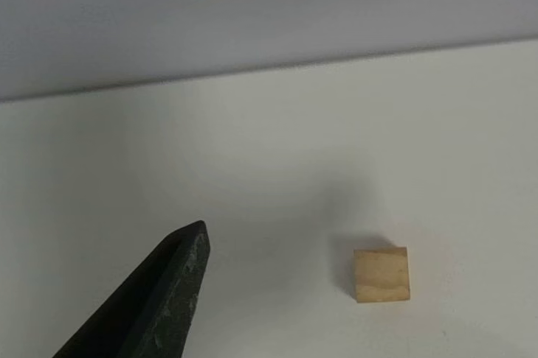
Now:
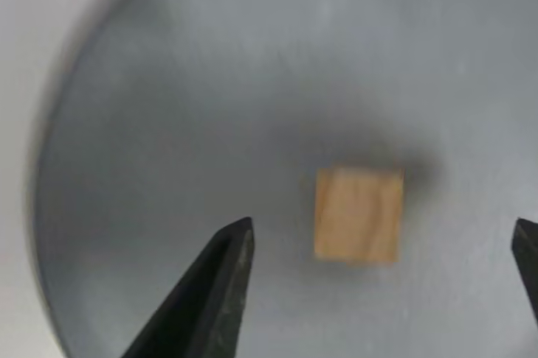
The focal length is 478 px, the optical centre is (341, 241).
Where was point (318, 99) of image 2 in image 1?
out of view
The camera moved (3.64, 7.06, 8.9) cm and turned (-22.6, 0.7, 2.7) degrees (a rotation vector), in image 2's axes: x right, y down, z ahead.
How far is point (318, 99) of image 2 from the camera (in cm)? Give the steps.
In image 1: out of view, so can't triangulate
Depth ≈ 17.4 cm
